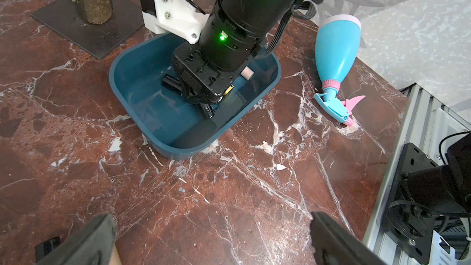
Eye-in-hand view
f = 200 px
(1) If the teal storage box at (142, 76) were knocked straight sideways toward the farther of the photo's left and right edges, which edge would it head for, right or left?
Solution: right
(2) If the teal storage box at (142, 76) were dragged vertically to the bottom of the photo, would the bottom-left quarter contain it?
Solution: yes
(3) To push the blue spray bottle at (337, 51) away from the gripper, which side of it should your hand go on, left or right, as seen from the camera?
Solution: left
